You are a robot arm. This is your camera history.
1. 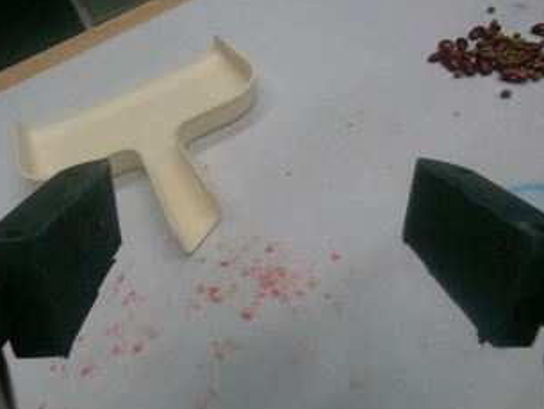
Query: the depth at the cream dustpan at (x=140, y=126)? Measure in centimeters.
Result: 28.3 centimetres.
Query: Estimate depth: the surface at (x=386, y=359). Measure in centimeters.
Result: 15.8 centimetres.
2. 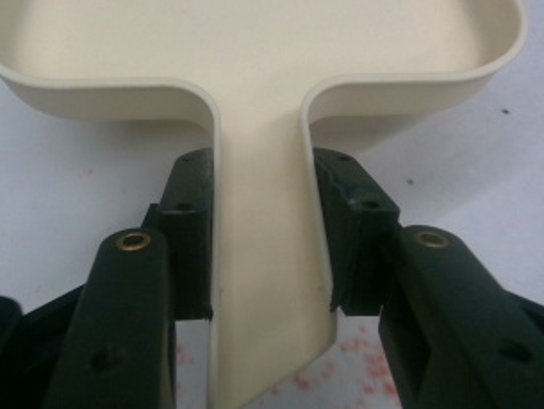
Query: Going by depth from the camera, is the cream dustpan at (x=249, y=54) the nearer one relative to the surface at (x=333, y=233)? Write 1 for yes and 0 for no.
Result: 0
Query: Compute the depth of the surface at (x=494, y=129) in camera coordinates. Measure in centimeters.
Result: 17.0 centimetres.
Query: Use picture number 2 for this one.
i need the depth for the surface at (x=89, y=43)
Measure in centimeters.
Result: 13.0 centimetres.
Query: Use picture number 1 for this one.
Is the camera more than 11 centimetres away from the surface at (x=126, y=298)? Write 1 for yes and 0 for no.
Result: 1
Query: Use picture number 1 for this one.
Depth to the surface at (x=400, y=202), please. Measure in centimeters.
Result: 20.7 centimetres.
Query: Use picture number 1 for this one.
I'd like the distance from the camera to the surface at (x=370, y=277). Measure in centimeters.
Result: 18.2 centimetres.
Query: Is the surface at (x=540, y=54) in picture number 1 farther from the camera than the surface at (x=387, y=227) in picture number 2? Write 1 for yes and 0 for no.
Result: 1
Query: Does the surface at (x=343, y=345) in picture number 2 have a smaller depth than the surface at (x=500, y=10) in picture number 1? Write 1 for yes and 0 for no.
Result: 1
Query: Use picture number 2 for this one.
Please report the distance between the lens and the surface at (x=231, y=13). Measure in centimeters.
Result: 14.2 centimetres.
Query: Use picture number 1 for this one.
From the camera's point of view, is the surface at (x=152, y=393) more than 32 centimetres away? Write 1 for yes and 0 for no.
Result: 0
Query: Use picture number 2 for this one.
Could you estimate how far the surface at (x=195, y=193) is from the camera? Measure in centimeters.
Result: 7.9 centimetres.
